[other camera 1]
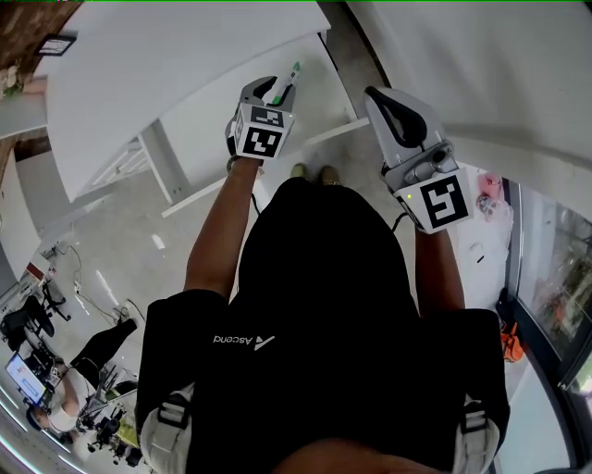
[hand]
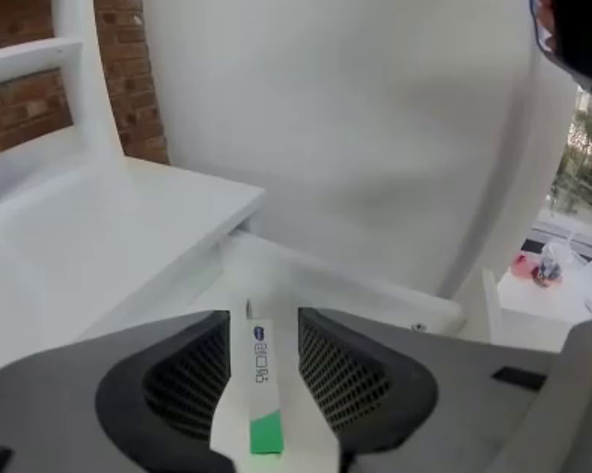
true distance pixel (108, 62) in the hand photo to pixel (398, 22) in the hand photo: 32.6 inches
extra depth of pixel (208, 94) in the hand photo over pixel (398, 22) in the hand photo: 10.2 inches
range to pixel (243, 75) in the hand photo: 18.9 inches
